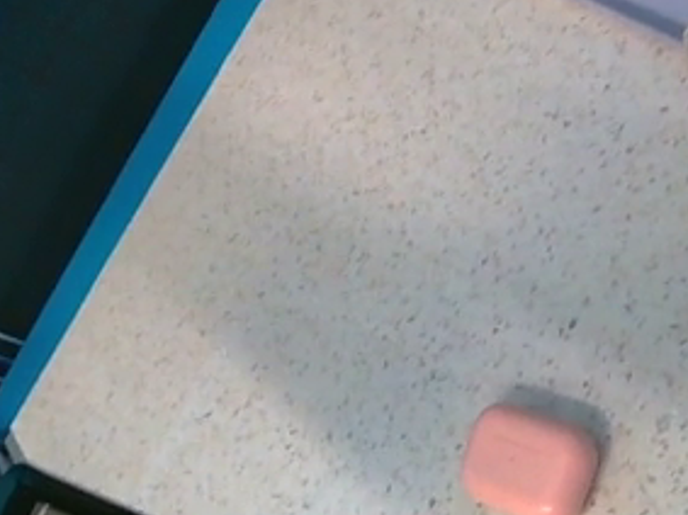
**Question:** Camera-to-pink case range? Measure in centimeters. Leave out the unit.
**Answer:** 38.9

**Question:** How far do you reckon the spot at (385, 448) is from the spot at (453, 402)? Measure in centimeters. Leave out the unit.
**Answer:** 4.5

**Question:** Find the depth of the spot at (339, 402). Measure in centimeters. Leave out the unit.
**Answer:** 50.7

